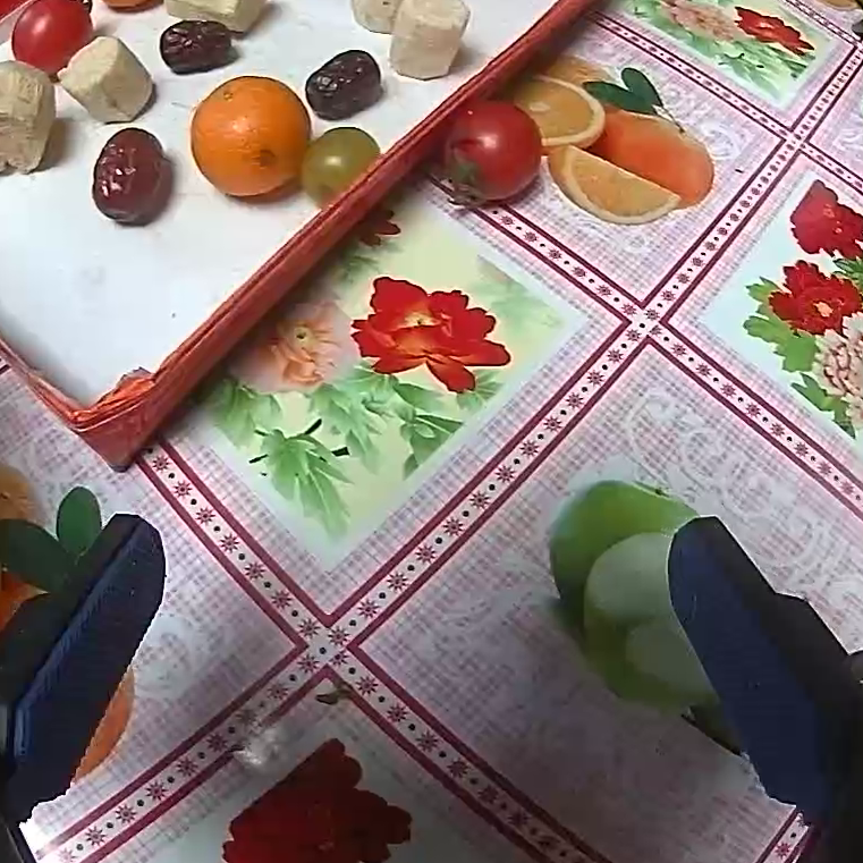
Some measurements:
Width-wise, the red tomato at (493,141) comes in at 1.2 inches.
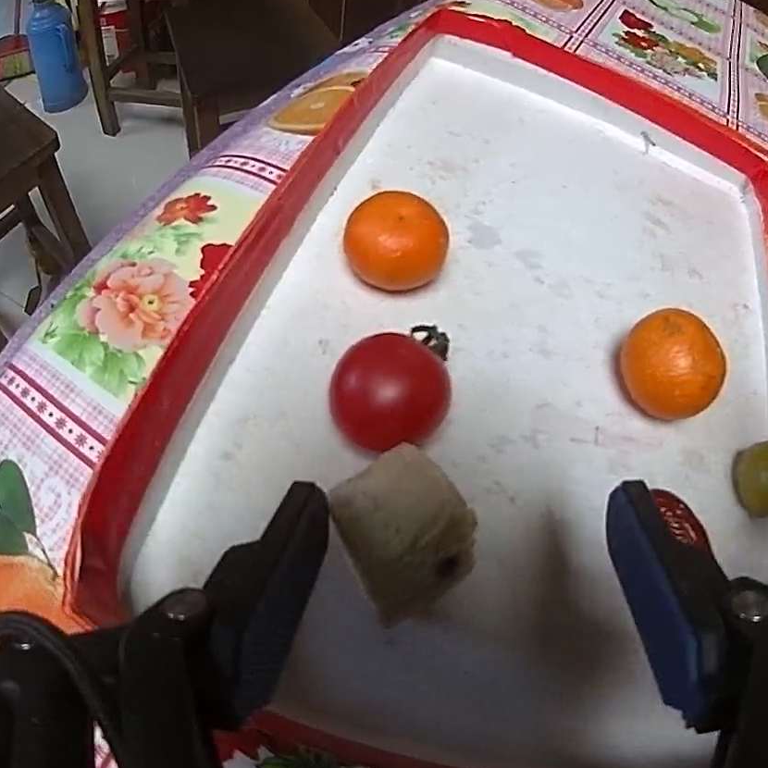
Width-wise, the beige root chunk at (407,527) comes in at 1.1 inches.
